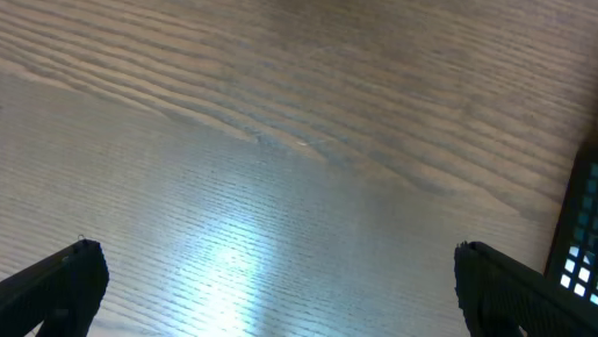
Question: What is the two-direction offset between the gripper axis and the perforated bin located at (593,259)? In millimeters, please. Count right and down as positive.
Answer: 235, 135

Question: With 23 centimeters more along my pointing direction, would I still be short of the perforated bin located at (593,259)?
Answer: No.

